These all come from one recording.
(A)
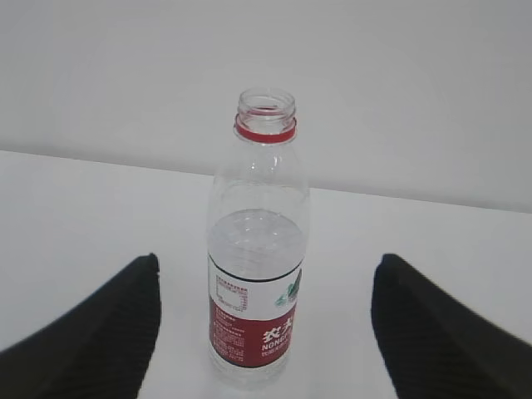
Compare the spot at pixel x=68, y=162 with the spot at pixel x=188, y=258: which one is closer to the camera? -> the spot at pixel x=188, y=258
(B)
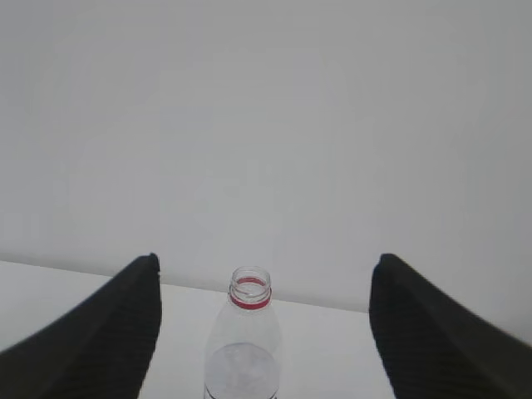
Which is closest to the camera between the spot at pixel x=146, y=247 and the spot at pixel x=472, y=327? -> the spot at pixel x=472, y=327
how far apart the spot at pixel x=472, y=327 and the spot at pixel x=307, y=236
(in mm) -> approximately 498 millimetres
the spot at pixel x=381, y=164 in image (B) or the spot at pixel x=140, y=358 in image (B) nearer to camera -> the spot at pixel x=140, y=358 in image (B)
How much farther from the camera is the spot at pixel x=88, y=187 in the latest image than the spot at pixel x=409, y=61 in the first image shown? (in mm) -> 146 millimetres
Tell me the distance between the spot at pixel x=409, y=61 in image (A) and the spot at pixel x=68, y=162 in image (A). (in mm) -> approximately 439 millimetres
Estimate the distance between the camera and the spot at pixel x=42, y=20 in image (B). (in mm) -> approximately 478 millimetres
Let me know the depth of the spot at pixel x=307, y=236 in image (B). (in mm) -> approximately 575 millimetres
